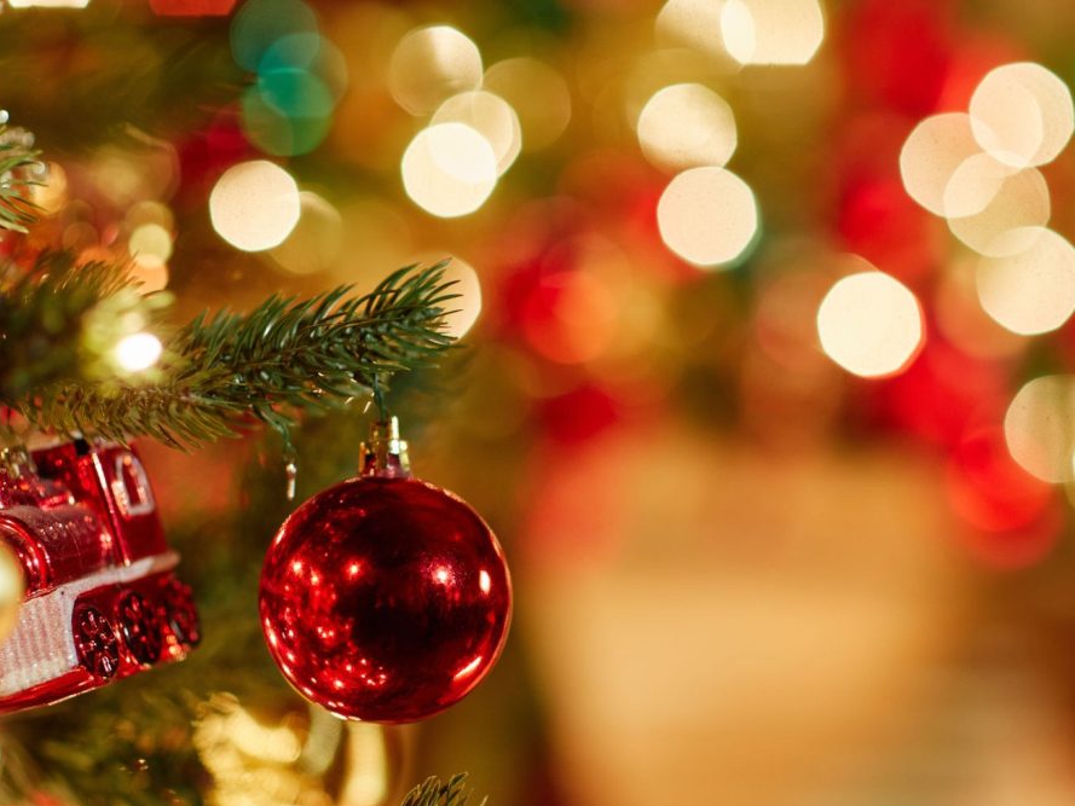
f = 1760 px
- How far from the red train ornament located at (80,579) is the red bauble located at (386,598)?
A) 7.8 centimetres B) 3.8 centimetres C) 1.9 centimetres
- A
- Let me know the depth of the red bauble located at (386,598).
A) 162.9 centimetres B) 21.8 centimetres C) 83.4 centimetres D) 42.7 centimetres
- D
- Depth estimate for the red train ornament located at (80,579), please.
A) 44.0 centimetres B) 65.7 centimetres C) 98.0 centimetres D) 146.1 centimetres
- A
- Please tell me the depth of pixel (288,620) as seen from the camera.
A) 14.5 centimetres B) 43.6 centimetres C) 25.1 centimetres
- B
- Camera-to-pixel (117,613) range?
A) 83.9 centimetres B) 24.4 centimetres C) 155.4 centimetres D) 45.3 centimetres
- D
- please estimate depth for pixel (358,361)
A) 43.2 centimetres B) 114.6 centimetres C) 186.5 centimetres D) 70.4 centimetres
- A
